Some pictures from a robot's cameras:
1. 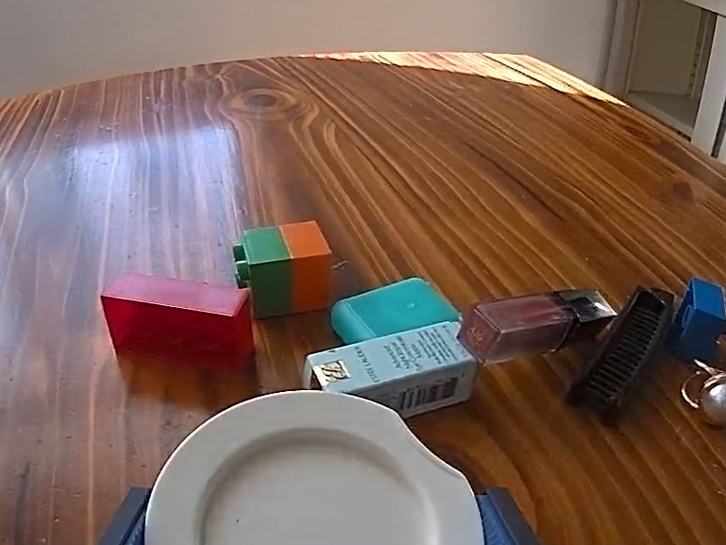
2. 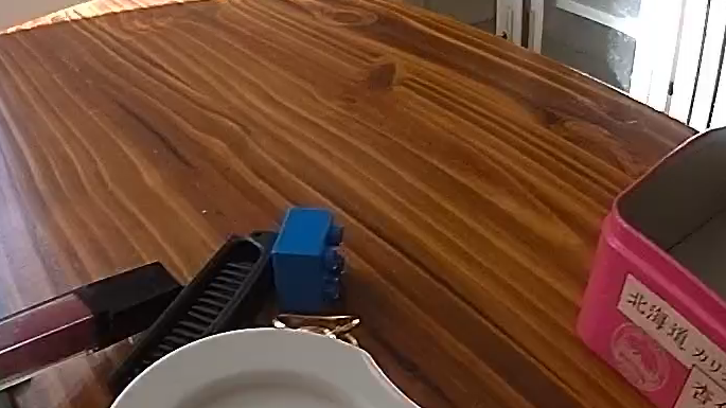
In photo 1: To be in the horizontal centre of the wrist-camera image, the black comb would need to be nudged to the left.
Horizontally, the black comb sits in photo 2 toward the left.
